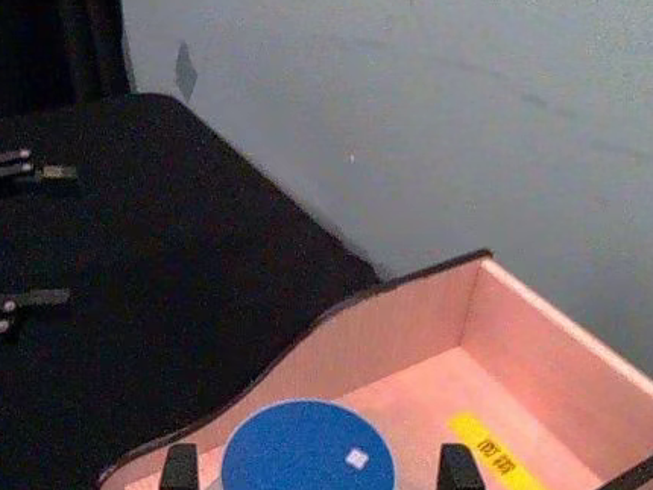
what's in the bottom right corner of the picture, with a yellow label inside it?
an open wooden box or tray
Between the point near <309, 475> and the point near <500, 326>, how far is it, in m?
0.132
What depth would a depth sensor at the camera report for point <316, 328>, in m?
0.241
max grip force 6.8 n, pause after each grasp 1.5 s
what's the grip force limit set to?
6.8 n
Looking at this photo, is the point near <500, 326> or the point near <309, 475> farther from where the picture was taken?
point near <500, 326>
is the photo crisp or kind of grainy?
grainy and a bit blurry
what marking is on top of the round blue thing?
a small whitish square
